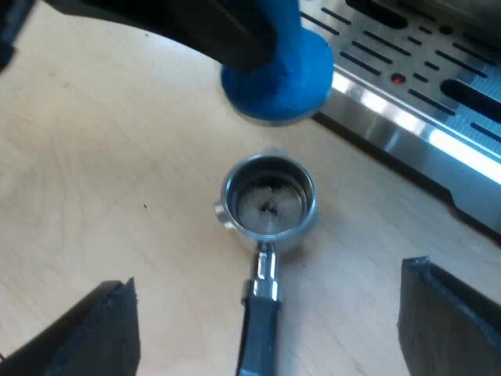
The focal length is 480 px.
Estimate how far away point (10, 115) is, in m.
0.42
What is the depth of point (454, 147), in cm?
32.3
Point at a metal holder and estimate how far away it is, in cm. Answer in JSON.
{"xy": [269, 205], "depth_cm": 31.5}
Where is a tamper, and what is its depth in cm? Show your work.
Location: (275, 67)
Opposite edges: (256, 119), (303, 27)
Span in pixels = sqrt((303 - 256)^2 + (119 - 27)^2) = 103 px
Real span: about 4.2 cm
Distance = focal length * real span / span in pixels = 480 * 4.2 / 103 = 19.6 cm
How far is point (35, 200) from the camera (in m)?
0.37
